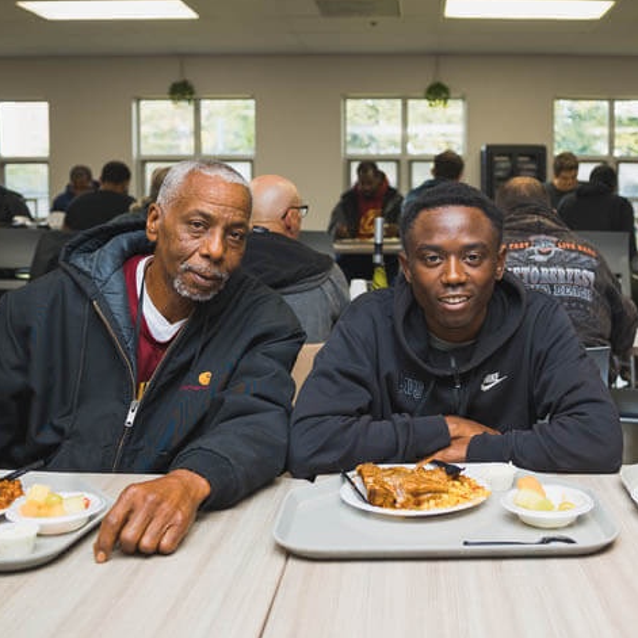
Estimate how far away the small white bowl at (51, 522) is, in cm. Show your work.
Edges: (8, 520), (107, 502)
Real span: about 14.0 cm
Span in the image = sqrt((107 - 8)^2 + (520 - 502)^2) = 101 px
Focal length: about 800 px
Depth = focal length * real span / span in the image = 800 * 14.0 / 101 = 110.9 cm
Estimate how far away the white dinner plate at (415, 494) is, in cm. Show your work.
Edges: (340, 492), (492, 492)
Real span: about 22.9 cm
Span in the image = 492 - 340 = 152 px
Depth = focal length * real span / span in the image = 800 * 22.9 / 152 = 120.5 cm
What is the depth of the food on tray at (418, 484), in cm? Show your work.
Edges: (354, 489), (486, 488)
Real span: about 20.8 cm
Span in the image = sqrt((486 - 354)^2 + (489 - 488)^2) = 132 px
Depth = focal length * real span / span in the image = 800 * 20.8 / 132 = 126.1 cm
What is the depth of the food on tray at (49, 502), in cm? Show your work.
Edges: (19, 505), (90, 505)
Real span: about 10.1 cm
Span in the image = 90 - 19 = 71 px
Depth = focal length * real span / span in the image = 800 * 10.1 / 71 = 113.8 cm
